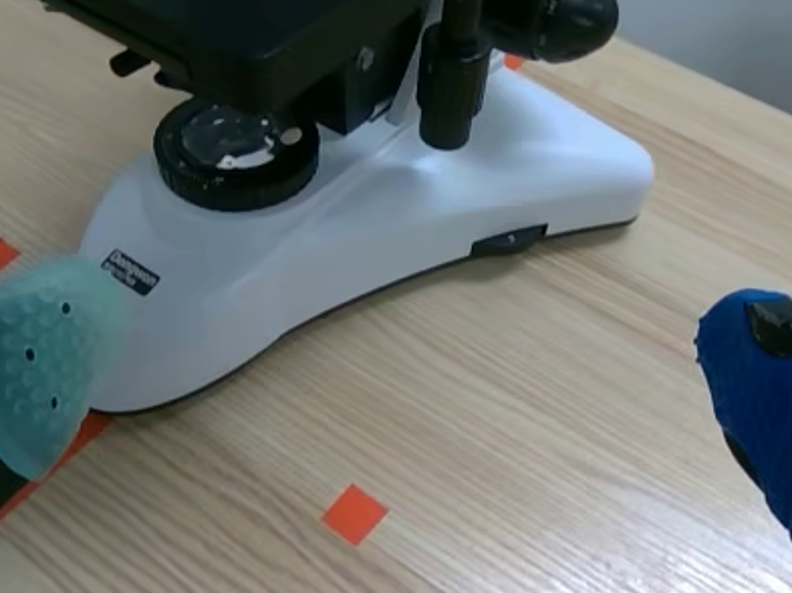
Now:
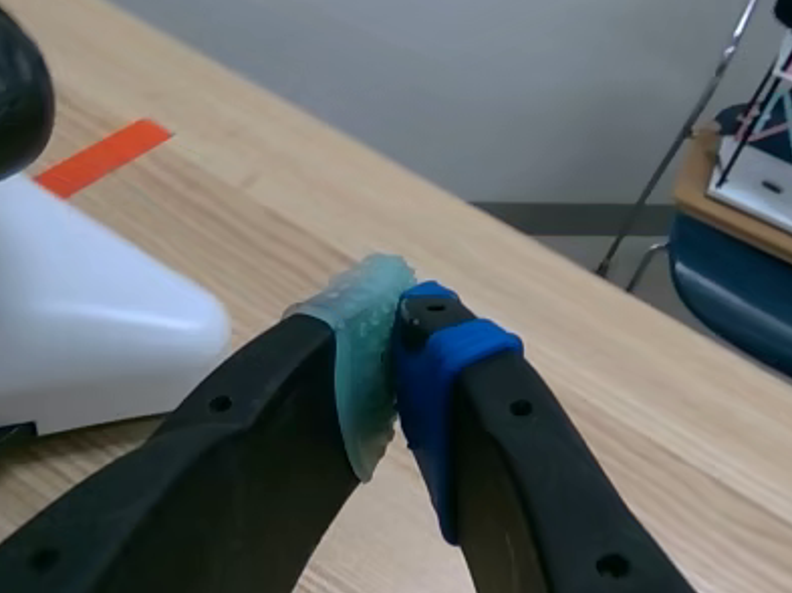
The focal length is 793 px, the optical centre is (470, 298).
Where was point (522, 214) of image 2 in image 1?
hidden
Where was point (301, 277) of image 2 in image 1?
[655, 148]
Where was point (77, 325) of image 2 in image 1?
[580, 160]
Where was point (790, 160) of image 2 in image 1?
out of view
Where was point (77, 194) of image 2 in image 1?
hidden
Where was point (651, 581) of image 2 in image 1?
on the gripper
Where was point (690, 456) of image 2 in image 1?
out of view
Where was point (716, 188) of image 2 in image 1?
out of view
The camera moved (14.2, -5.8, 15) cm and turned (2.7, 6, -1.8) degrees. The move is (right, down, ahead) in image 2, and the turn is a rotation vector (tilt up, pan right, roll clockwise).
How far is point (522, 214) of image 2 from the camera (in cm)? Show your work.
Match in image 1: hidden, so can't triangulate
Estimated depth ≈ 142.1 cm
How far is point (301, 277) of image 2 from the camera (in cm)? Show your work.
Match in image 1: (655, 148)
Lens distortion: small
Corrected for the turn = (655, 148) rotated by (-2.7, -6, 1.8) degrees = (572, 193)
Parallax in x = 572 − 301 = 271 px
Pixels from centre = 572 − 470 = 102 px
Depth = (focal length × move right − pixels from centre × move ahead) / parallax = (793 × 14.2 − 102 × 15) / 271 = (11260.6 − 1530) / 271 = 9730.6 / 271 = 35.9 cm
